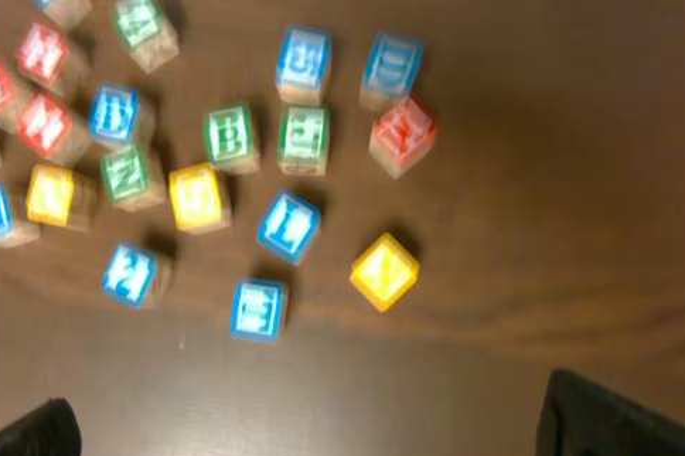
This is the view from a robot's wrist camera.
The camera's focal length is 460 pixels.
(1) What's the lateral misalignment of the blue-lettered cube located at (303, 64) relative to the jaws (centimetres)?
Solution: Right: 0.4 cm.
(2) With respect to the gripper, is the yellow cube located at (385, 268) located on the left or on the right?
Solution: Right.
(3) Estimate the camera's range to the yellow cube located at (385, 268). Measure in centimetres.
Solution: 28.0 cm.
(4) up or down in the cam view to aim at the blue-lettered cube located at (303, 64)
Solution: Up.
